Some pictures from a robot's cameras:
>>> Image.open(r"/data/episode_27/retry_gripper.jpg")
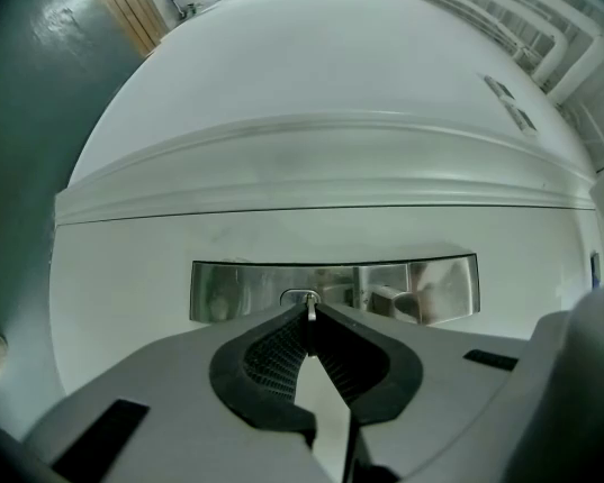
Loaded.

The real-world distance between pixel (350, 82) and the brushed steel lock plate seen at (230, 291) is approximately 33 centimetres.
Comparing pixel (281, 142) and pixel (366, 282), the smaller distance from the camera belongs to pixel (366, 282).
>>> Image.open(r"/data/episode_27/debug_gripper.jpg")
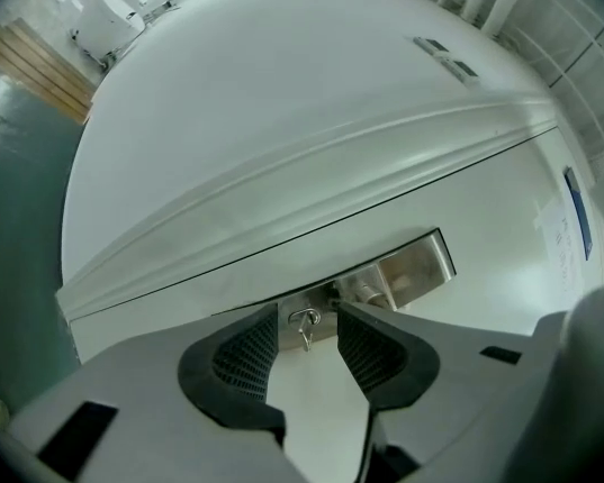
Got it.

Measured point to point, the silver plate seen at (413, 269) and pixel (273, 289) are 17 centimetres apart.
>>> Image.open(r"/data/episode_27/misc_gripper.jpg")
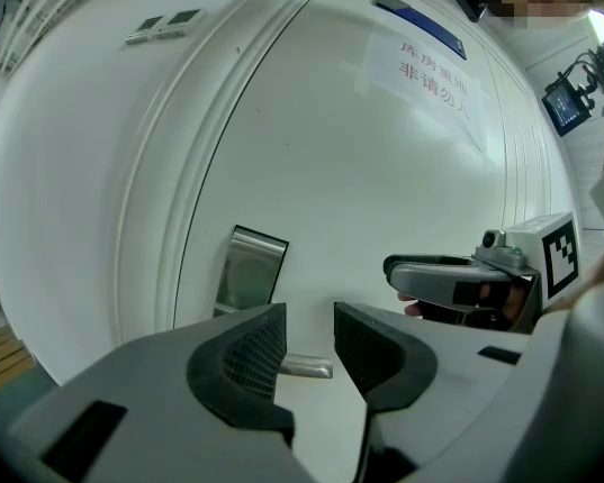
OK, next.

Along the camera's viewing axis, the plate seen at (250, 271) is 21 centimetres out.
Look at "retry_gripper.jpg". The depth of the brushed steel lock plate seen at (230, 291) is 17 centimetres.
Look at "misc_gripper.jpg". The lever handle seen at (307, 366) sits 17 centimetres from the camera.
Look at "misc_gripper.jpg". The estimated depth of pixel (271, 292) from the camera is 22 centimetres.
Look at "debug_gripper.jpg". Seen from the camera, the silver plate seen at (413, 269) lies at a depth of 18 centimetres.
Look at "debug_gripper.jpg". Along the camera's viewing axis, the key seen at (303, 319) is 20 centimetres out.
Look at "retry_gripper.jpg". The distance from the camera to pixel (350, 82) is 19 centimetres.
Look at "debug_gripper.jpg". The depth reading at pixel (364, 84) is 21 centimetres.
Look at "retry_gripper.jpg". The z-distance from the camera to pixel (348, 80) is 19 centimetres.
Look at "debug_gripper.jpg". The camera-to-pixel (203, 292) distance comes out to 23 centimetres.
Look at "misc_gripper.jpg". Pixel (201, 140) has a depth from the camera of 18 centimetres.
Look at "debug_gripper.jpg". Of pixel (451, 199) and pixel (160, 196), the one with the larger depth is pixel (160, 196).
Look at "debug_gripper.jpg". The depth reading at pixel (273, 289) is 21 centimetres.
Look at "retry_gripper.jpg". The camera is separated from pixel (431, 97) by 17 centimetres.
